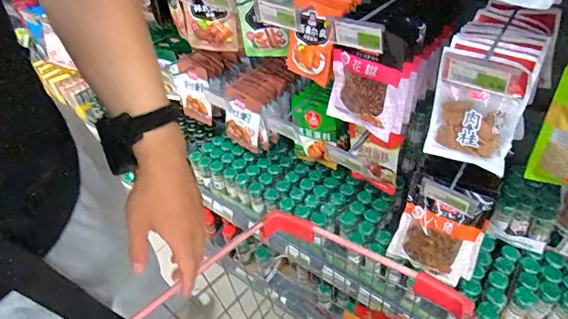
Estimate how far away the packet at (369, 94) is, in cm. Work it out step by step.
Edge pixels: (335, 48), (399, 133)
Actual span ≈ 20.3 cm
Span in the image = √((399 - 335)² + (133 - 48)²) = 106 px
Focal length ≈ 370 px
Depth = focal length × actual span / span in the image = 370 × 20.3 / 106 = 70.9 cm
